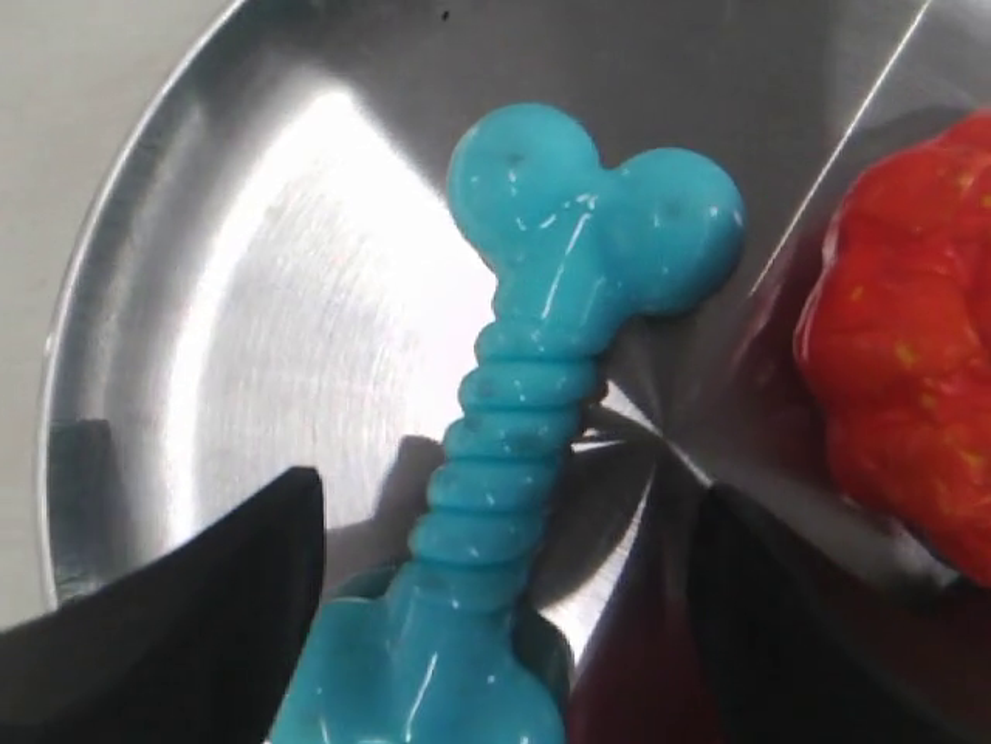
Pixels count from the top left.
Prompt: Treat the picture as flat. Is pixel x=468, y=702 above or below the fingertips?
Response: below

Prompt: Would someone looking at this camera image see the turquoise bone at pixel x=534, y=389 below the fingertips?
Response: no

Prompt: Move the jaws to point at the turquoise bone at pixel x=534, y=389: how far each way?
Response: right by 0.6 cm / up by 1.5 cm

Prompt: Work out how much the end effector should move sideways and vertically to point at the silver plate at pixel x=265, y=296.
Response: left by 5.2 cm / up by 2.3 cm

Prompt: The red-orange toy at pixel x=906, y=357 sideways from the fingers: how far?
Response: right by 6.3 cm

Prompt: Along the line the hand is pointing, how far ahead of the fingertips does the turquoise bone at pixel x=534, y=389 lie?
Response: around 3.0 cm

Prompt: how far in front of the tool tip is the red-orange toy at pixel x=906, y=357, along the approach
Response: around 1.1 cm

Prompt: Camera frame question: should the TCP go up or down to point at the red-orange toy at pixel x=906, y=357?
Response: up

